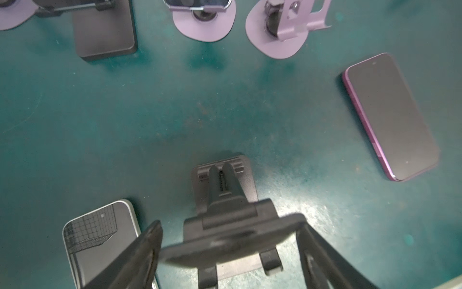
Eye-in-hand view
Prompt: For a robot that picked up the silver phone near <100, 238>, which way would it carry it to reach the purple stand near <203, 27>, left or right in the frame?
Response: right

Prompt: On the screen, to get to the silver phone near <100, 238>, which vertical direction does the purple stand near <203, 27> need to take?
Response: down

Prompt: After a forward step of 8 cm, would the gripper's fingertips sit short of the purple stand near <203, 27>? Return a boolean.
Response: true

